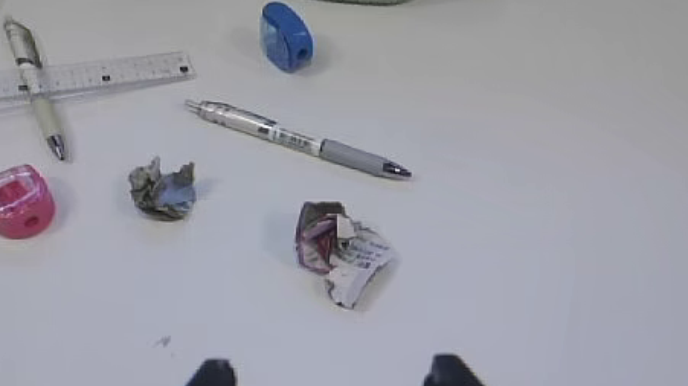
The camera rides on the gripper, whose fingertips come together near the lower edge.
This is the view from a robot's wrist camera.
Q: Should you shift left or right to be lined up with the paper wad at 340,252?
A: right
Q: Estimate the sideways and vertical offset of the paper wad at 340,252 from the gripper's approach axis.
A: 1.2 centimetres right; 10.4 centimetres down
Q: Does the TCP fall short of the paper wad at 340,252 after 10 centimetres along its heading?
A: yep
